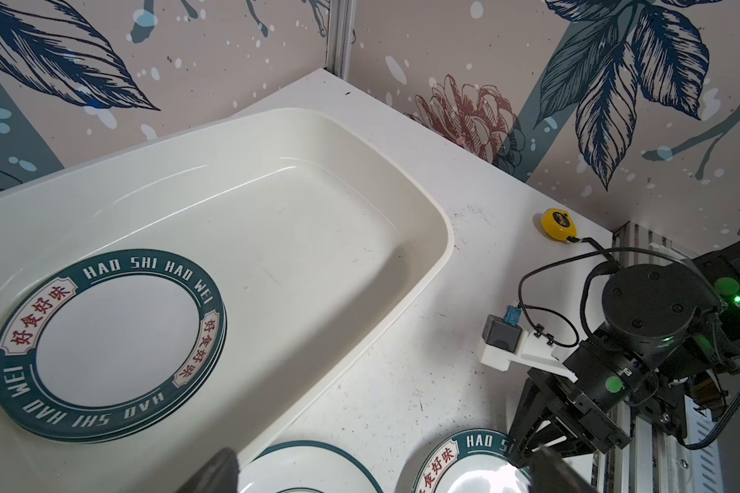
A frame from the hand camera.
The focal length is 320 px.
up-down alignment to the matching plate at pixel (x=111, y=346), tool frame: down by 108 mm
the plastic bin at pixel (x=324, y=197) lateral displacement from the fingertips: left by 84 mm
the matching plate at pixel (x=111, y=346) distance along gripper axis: 193 mm
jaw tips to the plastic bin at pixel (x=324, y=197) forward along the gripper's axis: 437 mm
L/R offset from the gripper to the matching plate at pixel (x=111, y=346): left by 261 mm
